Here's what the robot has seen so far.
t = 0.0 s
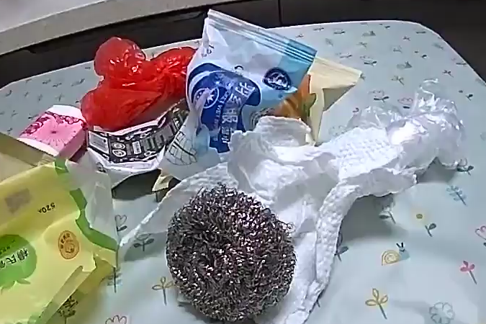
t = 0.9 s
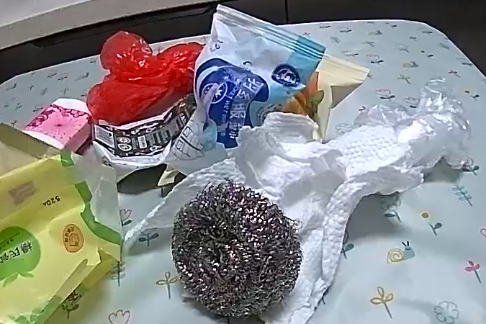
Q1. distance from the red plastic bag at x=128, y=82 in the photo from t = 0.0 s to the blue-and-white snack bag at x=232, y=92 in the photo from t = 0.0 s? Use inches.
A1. It's about 6 in.

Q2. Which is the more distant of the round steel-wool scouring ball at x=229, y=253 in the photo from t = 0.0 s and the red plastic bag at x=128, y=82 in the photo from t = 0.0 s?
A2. That would be the red plastic bag.

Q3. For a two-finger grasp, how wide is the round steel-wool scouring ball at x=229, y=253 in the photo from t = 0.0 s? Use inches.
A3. Probably around 3 in.

